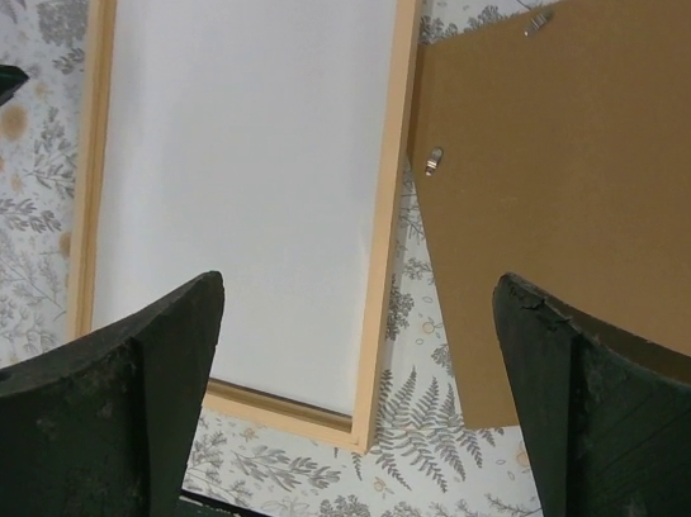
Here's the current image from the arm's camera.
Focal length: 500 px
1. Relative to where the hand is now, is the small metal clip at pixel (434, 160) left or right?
right
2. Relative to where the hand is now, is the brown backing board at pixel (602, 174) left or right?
right
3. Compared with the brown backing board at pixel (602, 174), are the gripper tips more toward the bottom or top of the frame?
bottom
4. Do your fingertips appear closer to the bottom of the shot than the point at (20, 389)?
no
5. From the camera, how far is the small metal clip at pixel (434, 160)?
39.3 centimeters
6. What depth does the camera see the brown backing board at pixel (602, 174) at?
35.2 centimeters
